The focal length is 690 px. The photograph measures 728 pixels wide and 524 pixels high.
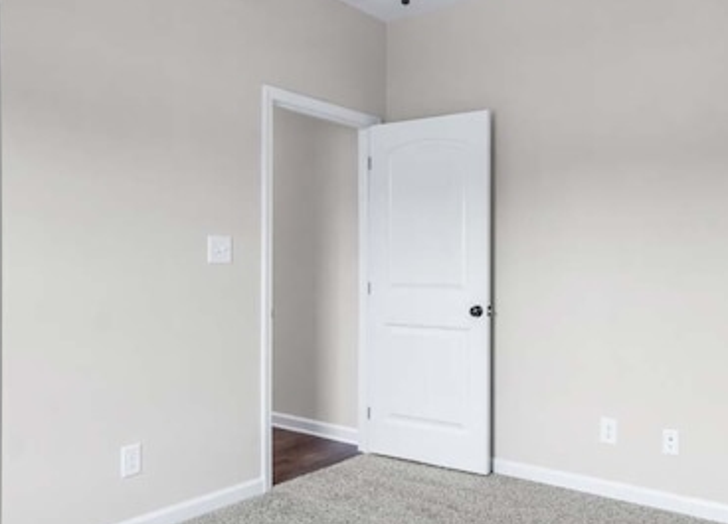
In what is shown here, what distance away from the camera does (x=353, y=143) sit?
458 centimetres

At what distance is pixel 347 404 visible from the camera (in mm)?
4580

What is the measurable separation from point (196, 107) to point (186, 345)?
1.09m

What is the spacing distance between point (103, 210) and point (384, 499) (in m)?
1.91

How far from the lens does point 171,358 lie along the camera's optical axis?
3.06 m

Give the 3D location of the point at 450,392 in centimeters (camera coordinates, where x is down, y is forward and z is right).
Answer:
(76, 393, 50)

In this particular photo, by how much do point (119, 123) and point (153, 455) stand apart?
1.43 meters

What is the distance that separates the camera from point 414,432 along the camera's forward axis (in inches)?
160

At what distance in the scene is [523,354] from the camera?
3783mm

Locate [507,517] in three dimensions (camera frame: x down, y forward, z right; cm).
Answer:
(120, 315, 67)

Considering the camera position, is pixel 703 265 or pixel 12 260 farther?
pixel 703 265

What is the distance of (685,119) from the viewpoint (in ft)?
10.9

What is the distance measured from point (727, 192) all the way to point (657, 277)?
49cm

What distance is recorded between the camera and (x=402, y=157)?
164 inches

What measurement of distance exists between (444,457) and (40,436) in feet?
7.30

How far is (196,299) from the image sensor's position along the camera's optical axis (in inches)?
125

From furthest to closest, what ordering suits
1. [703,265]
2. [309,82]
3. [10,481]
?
[309,82] > [703,265] > [10,481]

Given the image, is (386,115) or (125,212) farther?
(386,115)

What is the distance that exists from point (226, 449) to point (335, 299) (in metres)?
1.58

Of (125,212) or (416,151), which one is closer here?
(125,212)

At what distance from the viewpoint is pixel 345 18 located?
13.4 feet

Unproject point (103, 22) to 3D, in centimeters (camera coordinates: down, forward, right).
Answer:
(-96, 285, -105)

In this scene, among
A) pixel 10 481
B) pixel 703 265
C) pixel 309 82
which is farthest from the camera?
pixel 309 82
